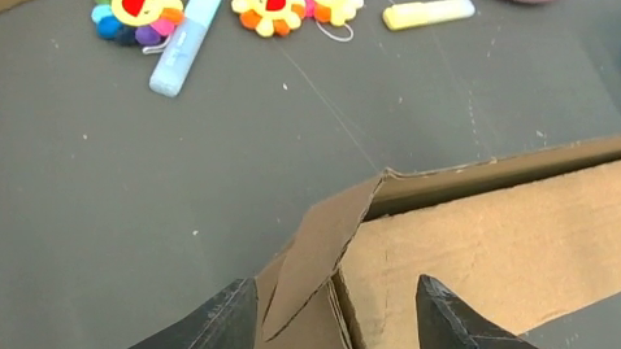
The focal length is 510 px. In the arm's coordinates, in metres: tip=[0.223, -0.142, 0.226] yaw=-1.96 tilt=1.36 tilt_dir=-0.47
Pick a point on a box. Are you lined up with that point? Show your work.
Box: pixel (533, 238)
Going straight down, the gripper lands at: (328, 296)
Error right in the image ≈ 0.099 m
Error up in the image ≈ 0.045 m
Image right, in the arm's axes = (cos(yaw), sin(yaw)) = (cos(-1.96), sin(-1.96)) = (-0.379, -0.925)
Image up, in the arm's axes = (-sin(yaw), cos(yaw)) = (0.925, -0.379)
Move = error right × image right + error up × image up = 0.099 × (-0.379, -0.925) + 0.045 × (0.925, -0.379) = (0.004, -0.109) m
Goal = tip + move = (0.223, -0.142) + (0.004, -0.109) = (0.227, -0.251) m
Distance to move = √(0.004² + (-0.109)²) = 0.109 m
Lined up (within 0.02 m)? 0.109 ≥ 0.02, so no
